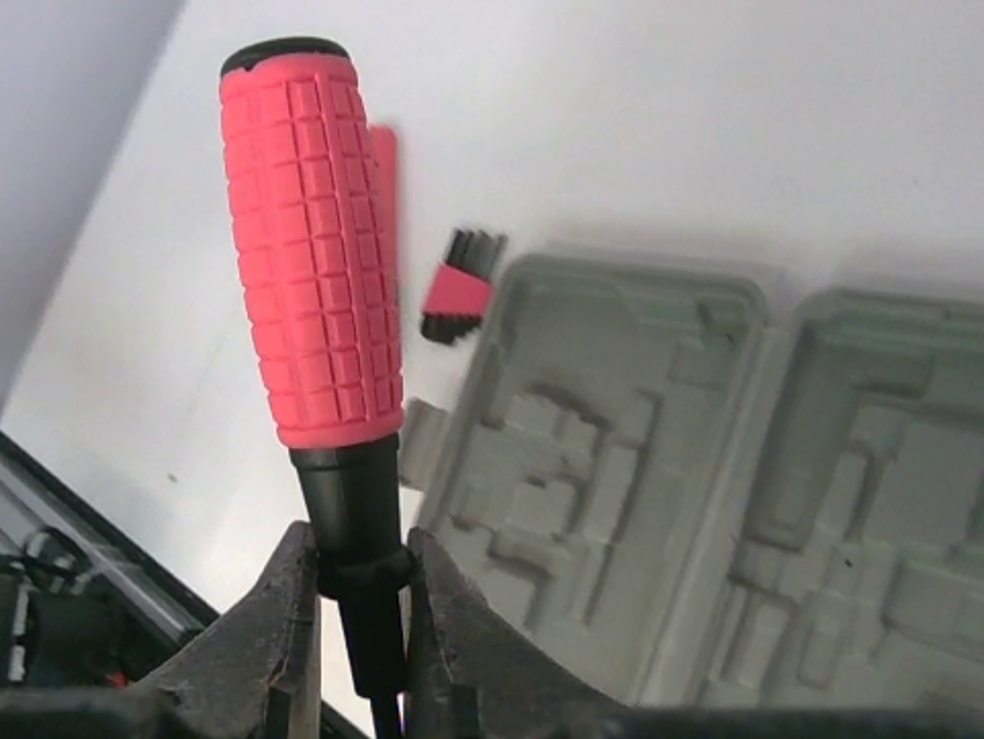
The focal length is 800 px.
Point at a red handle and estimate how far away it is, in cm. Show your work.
Pixel: (314, 244)
Opposite edges: (279, 41), (347, 445)
Apparent size = √((347 - 279)² + (445 - 41)²) = 410 px
Actual size ≈ 5.5 cm
Depth = focal length × actual size / apparent size = 800 × 5.5 / 410 = 10.7 cm
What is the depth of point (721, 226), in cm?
34.5
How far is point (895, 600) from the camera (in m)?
0.27
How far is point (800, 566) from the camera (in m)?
0.29
